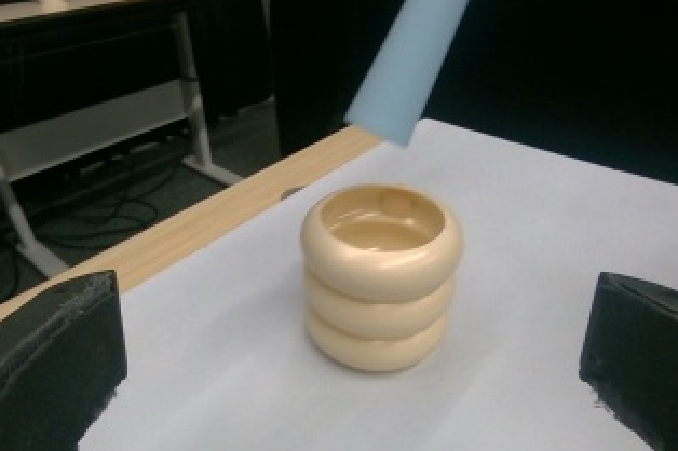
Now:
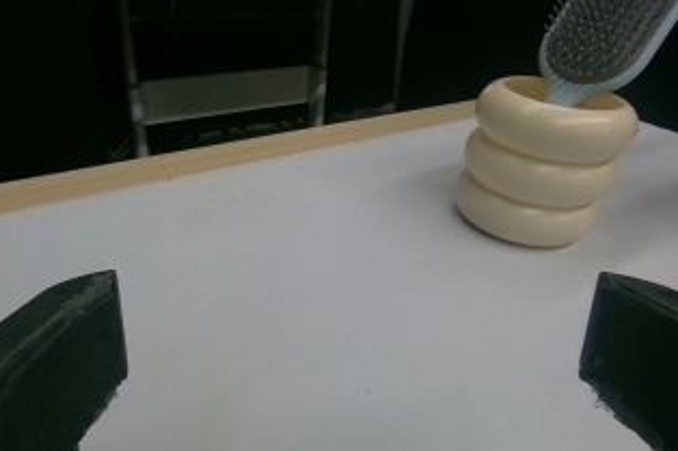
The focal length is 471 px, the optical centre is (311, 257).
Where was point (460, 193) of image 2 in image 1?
[311, 320]
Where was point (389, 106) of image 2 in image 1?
[274, 100]
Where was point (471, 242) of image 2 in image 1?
[331, 377]
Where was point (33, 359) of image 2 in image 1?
on the gripper
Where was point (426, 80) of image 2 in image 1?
[299, 79]
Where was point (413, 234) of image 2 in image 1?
[268, 383]
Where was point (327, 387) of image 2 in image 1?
out of view
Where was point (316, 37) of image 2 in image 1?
[178, 50]
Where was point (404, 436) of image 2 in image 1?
out of view
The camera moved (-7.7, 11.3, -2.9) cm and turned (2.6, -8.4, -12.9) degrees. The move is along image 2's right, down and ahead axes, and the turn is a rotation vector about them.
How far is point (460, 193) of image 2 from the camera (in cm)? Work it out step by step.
In image 1: (311, 320)
Lens distortion: small
Corrected for the turn = (311, 320) rotated by (-2.6, 8.4, 12.9) degrees = (363, 349)
Disparity in y = 349 - 193 = 156 px
Pixels from centre = 349 - 257 = 92 px
Depth = (focal length × move down - pixels from centre × move ahead) / disparity = (471 × 11.3 - 92 × (-2.9)) / 156 = (5322.3 - (-266.8)) / 156 = 5589.1 / 156 = 35.8 cm
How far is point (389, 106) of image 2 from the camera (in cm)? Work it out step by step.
In image 1: (274, 100)
Lens distortion: small
Corrected for the turn = (274, 100) rotated by (-2.6, 8.4, 12.9) degrees = (376, 126)
Disparity in y = 126 - 106 = 20 px
Pixels from centre = 126 - 257 = -131 px
Depth = (focal length × move down - pixels from centre × move ahead) / disparity = (471 × 11.3 - (-131) × (-2.9)) / 20 = (5322.3 - 379.9) / 20 = 4942.4 / 20 = 247.1 cm
